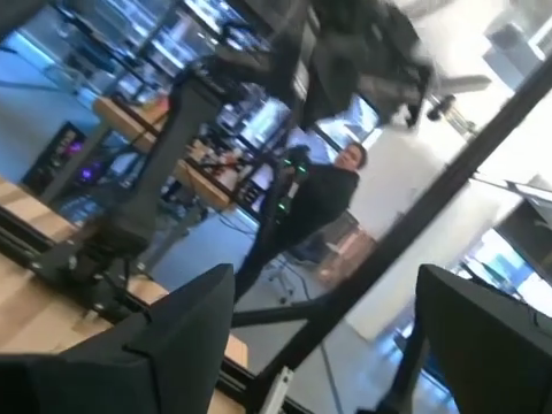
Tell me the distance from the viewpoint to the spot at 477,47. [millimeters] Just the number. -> 3331
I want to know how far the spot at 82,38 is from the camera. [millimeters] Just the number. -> 3924
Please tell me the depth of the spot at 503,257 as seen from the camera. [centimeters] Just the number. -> 431.3
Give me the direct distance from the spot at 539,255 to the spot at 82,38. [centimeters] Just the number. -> 564.9
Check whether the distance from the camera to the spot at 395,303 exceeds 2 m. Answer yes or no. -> yes
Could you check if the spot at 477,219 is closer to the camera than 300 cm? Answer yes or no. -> no
